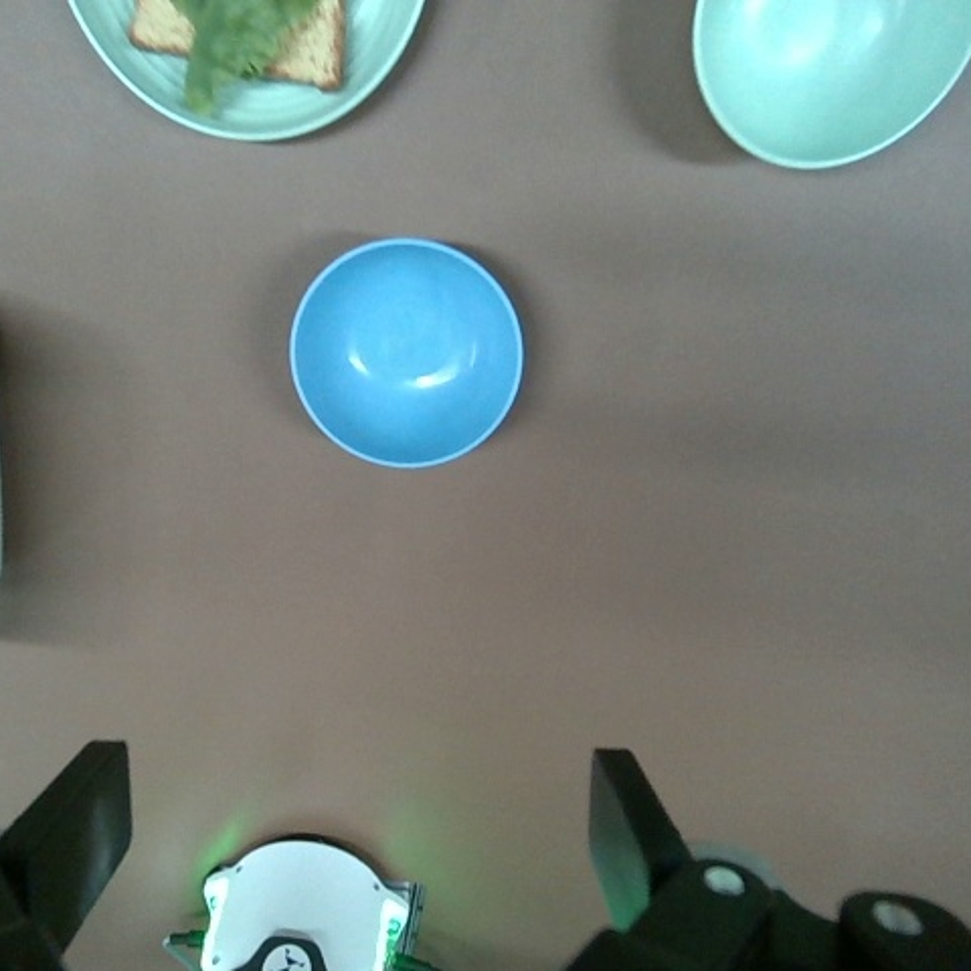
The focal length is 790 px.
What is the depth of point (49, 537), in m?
0.583
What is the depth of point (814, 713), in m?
0.608
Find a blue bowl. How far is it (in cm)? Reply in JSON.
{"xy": [407, 334], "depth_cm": 48.5}
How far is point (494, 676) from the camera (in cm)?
61.1
